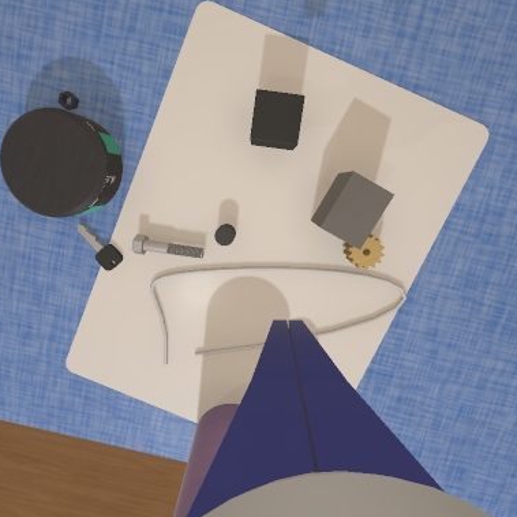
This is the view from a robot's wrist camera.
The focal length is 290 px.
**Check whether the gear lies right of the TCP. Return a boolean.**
True

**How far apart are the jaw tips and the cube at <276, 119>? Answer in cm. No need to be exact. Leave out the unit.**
15

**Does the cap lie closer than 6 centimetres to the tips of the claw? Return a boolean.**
False

